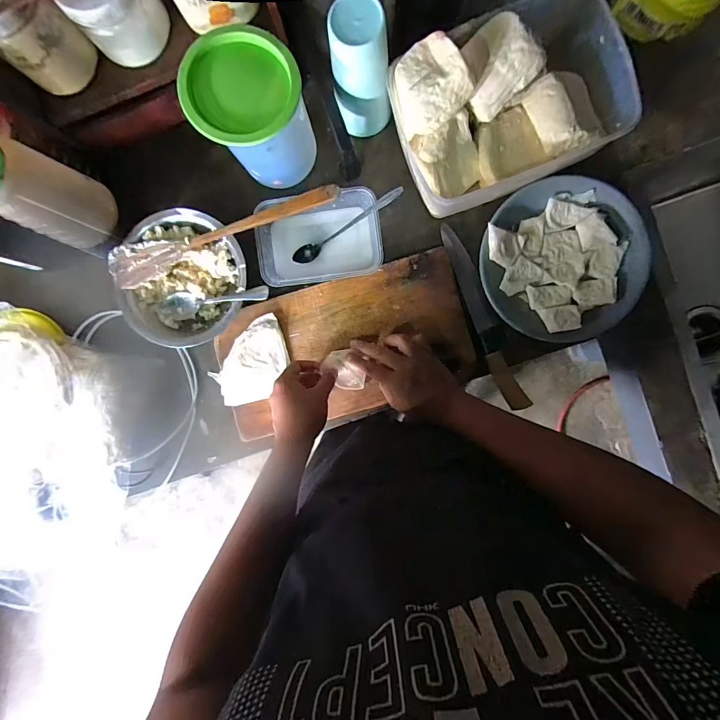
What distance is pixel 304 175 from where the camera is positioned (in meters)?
0.551

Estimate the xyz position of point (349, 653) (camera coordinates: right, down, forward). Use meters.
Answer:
(-0.006, 0.157, 0.198)

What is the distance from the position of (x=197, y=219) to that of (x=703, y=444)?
783 millimetres

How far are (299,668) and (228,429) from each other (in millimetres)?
412

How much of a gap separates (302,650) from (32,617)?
205.4 centimetres

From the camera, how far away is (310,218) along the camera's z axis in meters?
0.552

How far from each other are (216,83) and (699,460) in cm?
79.5

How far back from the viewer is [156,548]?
147.5 centimetres

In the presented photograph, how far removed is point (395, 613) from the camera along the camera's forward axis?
203 millimetres

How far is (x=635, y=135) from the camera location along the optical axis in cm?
53.2

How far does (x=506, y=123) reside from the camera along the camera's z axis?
48.8 centimetres

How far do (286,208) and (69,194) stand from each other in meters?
0.254

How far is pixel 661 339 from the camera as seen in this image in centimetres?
53.0

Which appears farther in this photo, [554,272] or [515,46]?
[554,272]

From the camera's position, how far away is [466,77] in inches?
16.20

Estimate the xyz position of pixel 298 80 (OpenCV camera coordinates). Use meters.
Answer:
(-0.067, -0.302, 0.411)

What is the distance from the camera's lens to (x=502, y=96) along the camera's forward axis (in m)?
0.446

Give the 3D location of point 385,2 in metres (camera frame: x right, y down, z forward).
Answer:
(0.028, -0.396, 0.424)

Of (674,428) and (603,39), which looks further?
(674,428)

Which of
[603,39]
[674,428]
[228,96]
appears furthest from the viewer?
[674,428]

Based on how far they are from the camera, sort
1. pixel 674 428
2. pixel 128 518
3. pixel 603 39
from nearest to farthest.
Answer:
pixel 603 39 < pixel 674 428 < pixel 128 518

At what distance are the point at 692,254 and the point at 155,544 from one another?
1.876 meters

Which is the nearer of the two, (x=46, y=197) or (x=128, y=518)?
(x=46, y=197)
